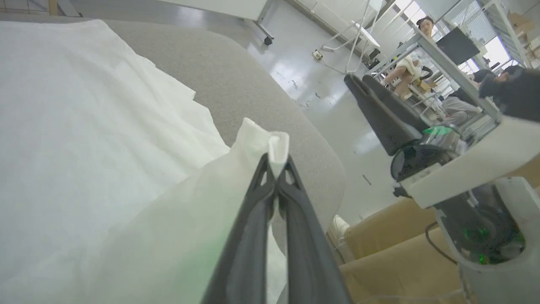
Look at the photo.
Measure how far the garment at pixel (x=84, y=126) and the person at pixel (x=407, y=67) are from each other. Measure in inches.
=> 122.8 in
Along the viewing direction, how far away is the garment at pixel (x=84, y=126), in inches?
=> 7.9 in
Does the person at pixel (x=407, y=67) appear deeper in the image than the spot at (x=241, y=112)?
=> Yep
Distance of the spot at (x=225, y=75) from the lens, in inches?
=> 15.6 in
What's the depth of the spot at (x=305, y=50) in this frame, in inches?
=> 79.7 in
